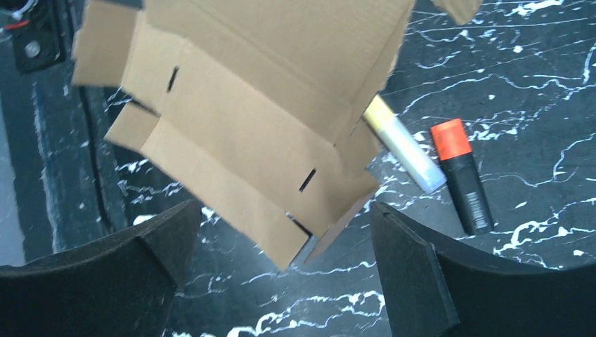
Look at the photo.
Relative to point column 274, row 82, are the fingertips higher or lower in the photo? lower
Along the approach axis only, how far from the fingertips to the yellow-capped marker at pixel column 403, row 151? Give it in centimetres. about 11.3 centimetres
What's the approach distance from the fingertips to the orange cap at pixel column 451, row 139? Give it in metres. about 0.113 metres
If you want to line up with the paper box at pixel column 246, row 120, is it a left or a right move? left
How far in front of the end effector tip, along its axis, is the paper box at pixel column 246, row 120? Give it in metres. about 0.151 metres
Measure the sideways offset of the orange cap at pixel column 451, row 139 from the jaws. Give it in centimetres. right by 14.7 centimetres
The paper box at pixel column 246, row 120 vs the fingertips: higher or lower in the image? higher
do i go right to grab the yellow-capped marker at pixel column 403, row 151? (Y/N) Y
